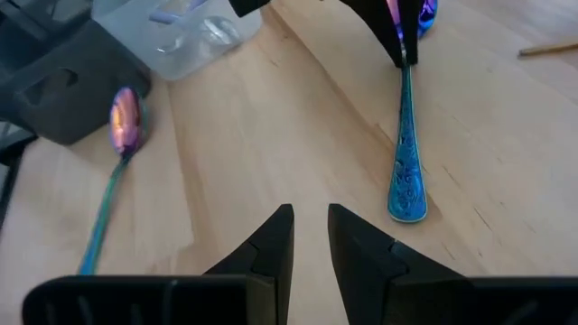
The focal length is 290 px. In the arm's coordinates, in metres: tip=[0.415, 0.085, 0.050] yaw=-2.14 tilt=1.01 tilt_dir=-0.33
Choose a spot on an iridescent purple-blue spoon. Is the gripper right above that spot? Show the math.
Iridescent purple-blue spoon: pixel (405, 153)
Spot straight below the gripper: (348, 259)
Gap right in the image: about 0.042 m
Gap up in the image: about 0.057 m
Image right, in the arm's axes = (cos(yaw), sin(yaw)) = (cos(-2.14), sin(-2.14)) = (-0.539, -0.842)
Image up, in the arm's axes = (-sin(yaw), cos(yaw)) = (0.842, -0.539)
Move = gap right * image right + gap up * image up = 0.042 * (-0.539, -0.842) + 0.057 * (0.842, -0.539) = (0.025, -0.066) m
Goal = tip + move = (0.415, 0.085) + (0.025, -0.066) = (0.440, 0.019) m
Length of the move = sqrt(0.025^2 + (-0.066)^2) = 0.071 m
Lined up (within 0.02 m)? 0.071 >= 0.02, so no
